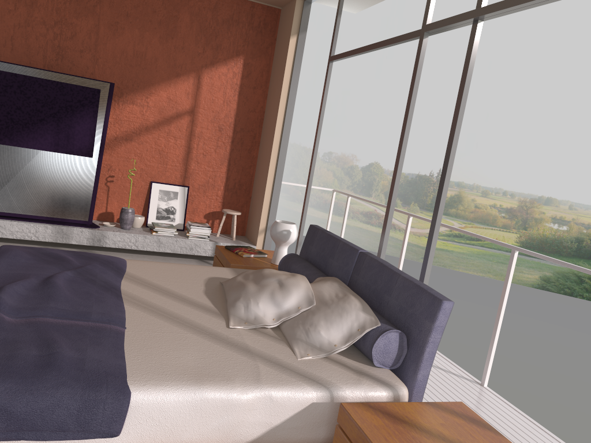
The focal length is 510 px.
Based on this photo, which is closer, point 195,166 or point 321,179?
point 195,166

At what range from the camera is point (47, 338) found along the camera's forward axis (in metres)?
1.95

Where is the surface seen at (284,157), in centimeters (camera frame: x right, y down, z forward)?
(-13, -75, 602)

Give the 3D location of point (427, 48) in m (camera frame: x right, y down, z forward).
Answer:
(5.53, -7.27, 21.46)

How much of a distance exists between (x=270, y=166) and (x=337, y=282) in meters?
3.39

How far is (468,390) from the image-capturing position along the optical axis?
3467 mm

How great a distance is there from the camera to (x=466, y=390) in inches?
136

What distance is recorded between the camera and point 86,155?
18.0 ft

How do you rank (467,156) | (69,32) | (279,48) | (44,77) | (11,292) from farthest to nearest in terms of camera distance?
(467,156)
(279,48)
(69,32)
(44,77)
(11,292)

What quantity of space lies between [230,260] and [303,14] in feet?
10.8

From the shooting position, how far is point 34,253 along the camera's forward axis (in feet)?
10.1

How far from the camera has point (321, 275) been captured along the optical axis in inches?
123

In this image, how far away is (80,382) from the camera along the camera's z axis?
1.73m

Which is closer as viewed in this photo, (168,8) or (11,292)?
(11,292)

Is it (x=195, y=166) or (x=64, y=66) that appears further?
(x=195, y=166)

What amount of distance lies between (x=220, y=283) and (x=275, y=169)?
300 cm

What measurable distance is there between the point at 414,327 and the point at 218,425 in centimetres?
98

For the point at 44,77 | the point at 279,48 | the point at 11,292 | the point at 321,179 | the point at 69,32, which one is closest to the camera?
the point at 11,292

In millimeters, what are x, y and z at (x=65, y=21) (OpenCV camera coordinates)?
(-2503, -2182, 5569)

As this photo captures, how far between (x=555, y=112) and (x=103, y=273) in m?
20.9

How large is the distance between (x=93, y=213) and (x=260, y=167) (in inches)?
79.6

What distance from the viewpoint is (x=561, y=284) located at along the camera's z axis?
66.7 ft

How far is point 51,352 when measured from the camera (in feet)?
6.02
